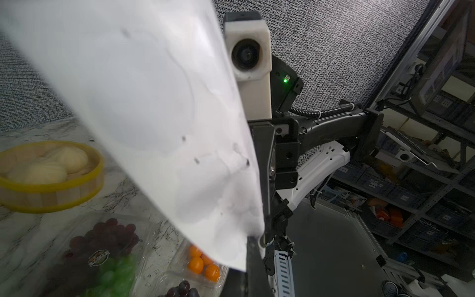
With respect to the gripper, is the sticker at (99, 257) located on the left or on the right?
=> left
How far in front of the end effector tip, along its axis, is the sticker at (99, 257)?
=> approx. 0.09 m
